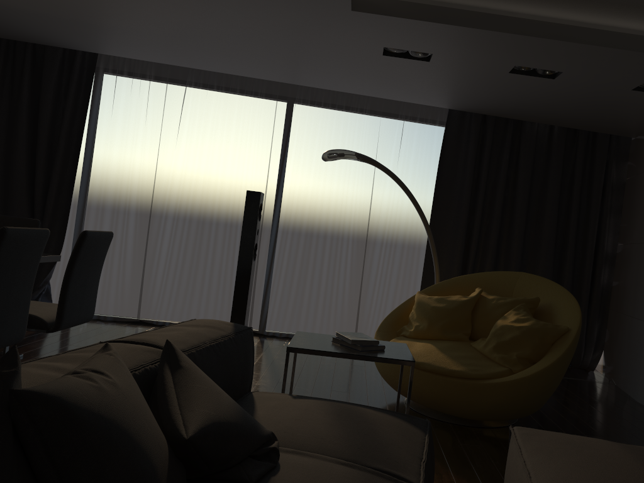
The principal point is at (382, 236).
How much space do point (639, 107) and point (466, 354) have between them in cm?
268

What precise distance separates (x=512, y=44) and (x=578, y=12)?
1.44 feet

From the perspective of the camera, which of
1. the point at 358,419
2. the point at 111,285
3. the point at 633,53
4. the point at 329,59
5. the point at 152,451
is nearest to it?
the point at 152,451

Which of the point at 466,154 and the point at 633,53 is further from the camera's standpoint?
the point at 466,154

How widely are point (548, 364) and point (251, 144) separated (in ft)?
12.2

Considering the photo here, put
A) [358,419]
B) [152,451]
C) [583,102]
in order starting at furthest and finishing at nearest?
[583,102] > [358,419] > [152,451]

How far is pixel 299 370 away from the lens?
4.46 metres

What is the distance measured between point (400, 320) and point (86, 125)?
3.66 meters

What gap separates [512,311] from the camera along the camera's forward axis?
12.6 feet

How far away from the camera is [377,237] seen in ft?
19.3

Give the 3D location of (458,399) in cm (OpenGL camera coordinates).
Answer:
(46, -99, -335)

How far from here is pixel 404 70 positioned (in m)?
4.47

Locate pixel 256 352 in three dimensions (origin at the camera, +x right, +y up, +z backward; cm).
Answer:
(-112, -103, -491)

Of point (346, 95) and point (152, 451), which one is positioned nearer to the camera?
point (152, 451)

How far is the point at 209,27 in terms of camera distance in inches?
158

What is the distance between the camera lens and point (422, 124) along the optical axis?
591cm

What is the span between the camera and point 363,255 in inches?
230

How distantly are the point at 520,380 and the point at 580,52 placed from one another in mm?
2151

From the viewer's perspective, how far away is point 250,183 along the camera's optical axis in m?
5.70

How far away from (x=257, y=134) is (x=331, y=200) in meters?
1.01

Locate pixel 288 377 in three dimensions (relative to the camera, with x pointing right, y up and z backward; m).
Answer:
(-0.71, -1.07, -4.19)

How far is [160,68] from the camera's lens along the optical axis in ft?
18.2

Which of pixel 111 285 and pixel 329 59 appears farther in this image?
pixel 111 285
